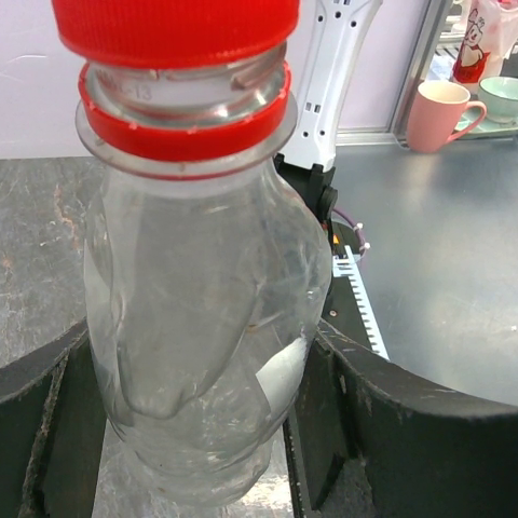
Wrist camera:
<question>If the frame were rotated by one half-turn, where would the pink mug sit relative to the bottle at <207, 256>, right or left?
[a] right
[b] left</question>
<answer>b</answer>
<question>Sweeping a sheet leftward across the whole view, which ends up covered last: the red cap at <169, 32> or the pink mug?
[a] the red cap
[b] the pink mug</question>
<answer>a</answer>
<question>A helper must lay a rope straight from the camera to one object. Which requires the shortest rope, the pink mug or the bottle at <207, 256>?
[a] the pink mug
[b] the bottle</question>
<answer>b</answer>
